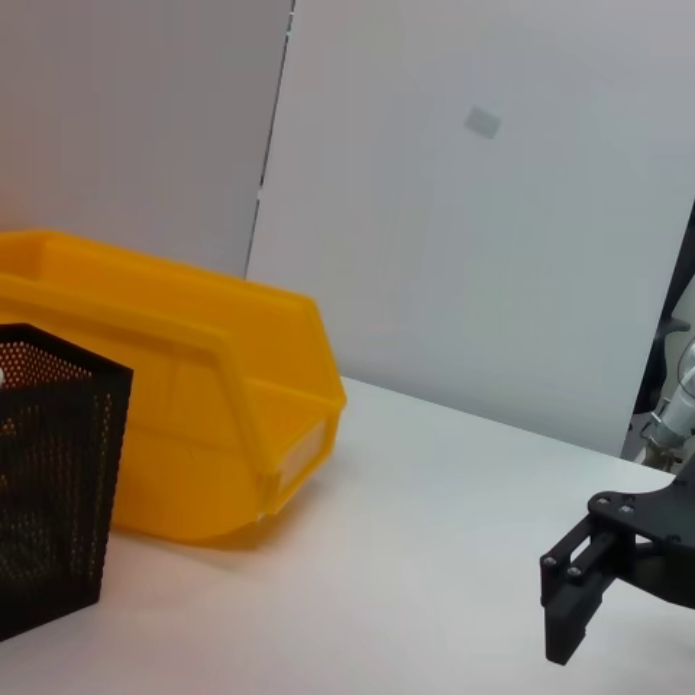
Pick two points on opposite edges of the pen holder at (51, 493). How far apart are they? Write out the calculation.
True size ≈ 11.7 cm
Edges: (65, 342), (65, 614)
Apparent size = 614 − 342 = 272 px
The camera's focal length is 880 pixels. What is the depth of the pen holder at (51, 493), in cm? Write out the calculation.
Depth = focal length × true size / apparent size = 880 × 11.7 / 272 = 37.9 cm
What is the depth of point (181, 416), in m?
0.440
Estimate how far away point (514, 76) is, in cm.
79.7
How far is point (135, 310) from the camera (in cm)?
42.9
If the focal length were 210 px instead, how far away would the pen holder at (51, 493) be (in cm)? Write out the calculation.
Depth = focal length × true size / apparent size = 210 × 11.7 / 272 = 9.0 cm
